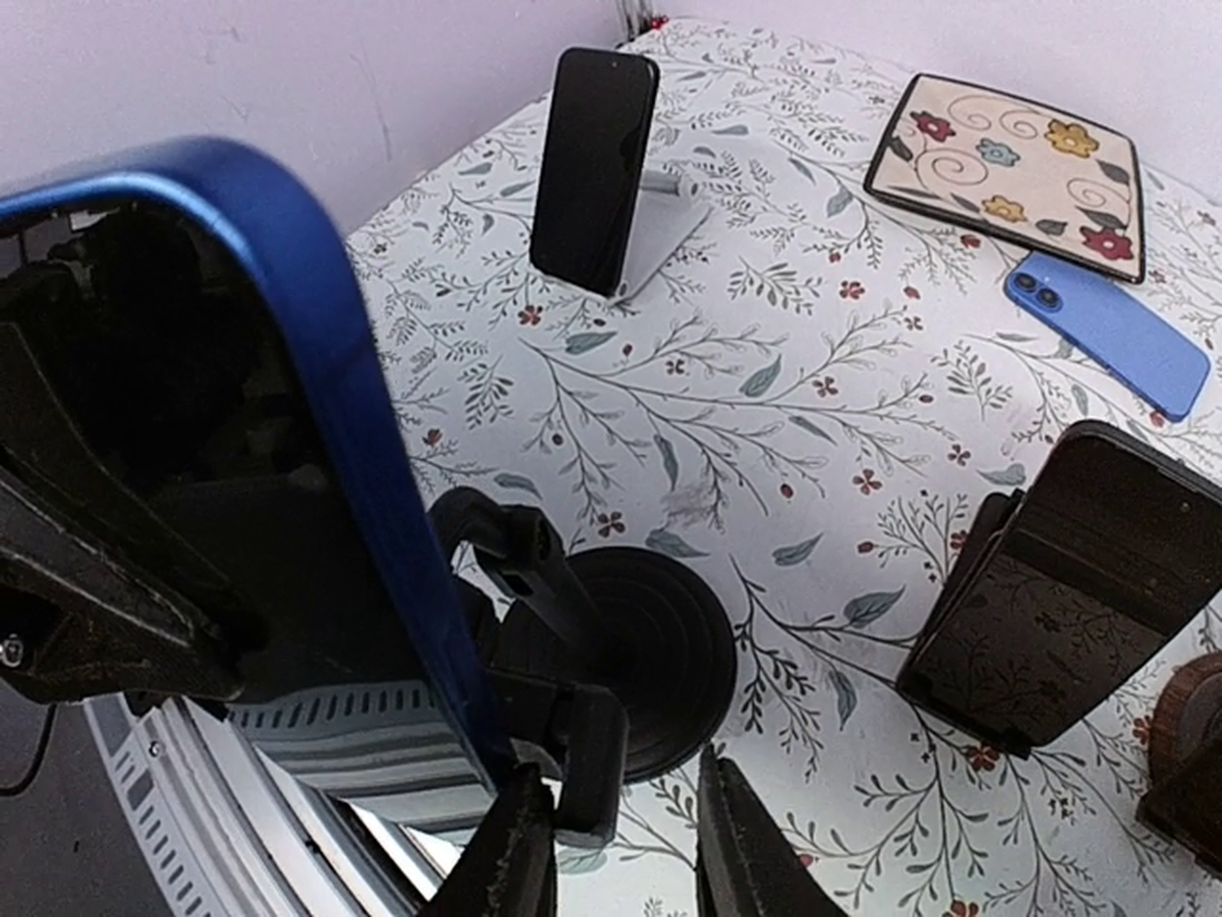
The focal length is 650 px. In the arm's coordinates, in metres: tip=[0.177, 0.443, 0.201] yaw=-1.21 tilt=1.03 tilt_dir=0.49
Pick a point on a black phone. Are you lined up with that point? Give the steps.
Black phone: pixel (604, 94)
Where the gripper would land if it went straight down: (622, 787)
Offset right in the picture ≈ -0.016 m
Offset up in the picture ≈ 0.348 m
Picture right, in the arm's axes = (cos(yaw), sin(yaw)) = (cos(-1.21), sin(-1.21)) = (0.353, -0.936)
Picture up, in the arm's axes = (-sin(yaw), cos(yaw)) = (0.936, 0.353)
Move = offset right · picture right + offset up · picture up = -0.016 · (0.353, -0.936) + 0.348 · (0.936, 0.353) = (0.320, 0.138) m
New position = tip + move = (0.177, 0.443) + (0.320, 0.138) = (0.497, 0.581) m
Distance to move = √(0.320² + 0.138²) = 0.348 m
Lined up (within 0.02 m)? 0.348 ≥ 0.02, so no
